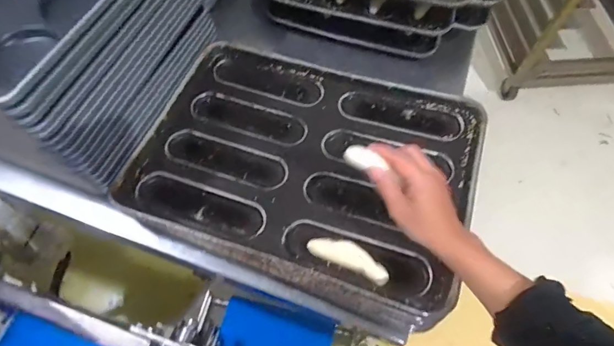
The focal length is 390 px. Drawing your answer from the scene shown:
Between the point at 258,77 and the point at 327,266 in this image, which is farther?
the point at 258,77

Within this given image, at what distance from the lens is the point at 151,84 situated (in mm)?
652

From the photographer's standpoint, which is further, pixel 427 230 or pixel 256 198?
pixel 256 198

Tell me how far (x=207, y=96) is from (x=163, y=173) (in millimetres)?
174

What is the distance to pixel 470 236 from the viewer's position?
1.458 feet

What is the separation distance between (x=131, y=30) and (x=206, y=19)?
19.2 cm

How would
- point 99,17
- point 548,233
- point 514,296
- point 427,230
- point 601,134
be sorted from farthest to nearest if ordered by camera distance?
point 601,134 > point 548,233 > point 99,17 > point 427,230 > point 514,296

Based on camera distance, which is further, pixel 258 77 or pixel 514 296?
pixel 258 77

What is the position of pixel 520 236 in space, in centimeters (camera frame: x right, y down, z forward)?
(96.7, 28.8, 178.4)

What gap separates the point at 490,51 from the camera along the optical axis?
6.533 ft

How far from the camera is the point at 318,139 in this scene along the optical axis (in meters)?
0.681

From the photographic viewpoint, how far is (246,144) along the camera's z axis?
0.676 meters

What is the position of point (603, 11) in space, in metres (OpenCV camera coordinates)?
(1.701, -0.926, 2.243)

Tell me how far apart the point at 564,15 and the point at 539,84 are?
455mm

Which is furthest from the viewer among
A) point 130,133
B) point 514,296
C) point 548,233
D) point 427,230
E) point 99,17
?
point 548,233

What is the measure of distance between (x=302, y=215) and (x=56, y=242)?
84.5 cm

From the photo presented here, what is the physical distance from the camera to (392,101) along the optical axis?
70.7 centimetres

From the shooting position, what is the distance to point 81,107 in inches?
21.85

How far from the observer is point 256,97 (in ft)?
2.401

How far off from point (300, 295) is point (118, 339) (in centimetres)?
32.9

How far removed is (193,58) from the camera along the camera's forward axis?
0.739 metres

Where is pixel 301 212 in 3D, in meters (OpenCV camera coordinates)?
(-0.008, 0.061, 0.608)

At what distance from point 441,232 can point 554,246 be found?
157.5 centimetres
